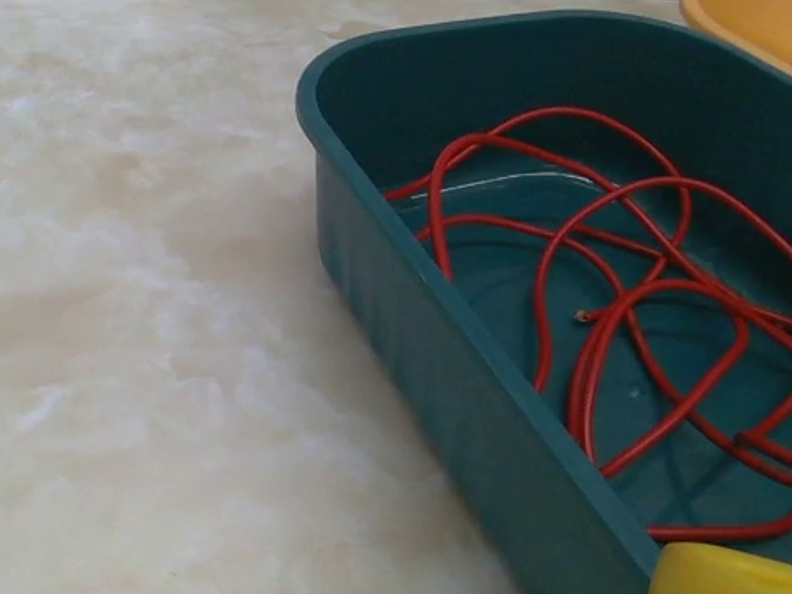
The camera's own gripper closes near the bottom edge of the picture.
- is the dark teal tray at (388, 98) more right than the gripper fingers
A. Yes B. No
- A.
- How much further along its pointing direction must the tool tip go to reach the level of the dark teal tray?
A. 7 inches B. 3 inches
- A.
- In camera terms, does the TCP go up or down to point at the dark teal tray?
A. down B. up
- B.
